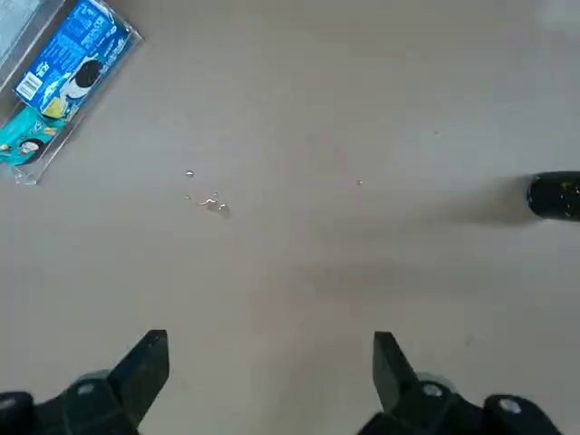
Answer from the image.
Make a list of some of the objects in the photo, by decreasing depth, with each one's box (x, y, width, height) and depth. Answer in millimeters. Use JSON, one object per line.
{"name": "black cylindrical bottle", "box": [527, 171, 53, 50], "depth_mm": 593}
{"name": "clear plastic tray", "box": [0, 0, 142, 185], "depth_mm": 516}
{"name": "blue tissue pack", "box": [14, 0, 117, 121], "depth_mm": 516}

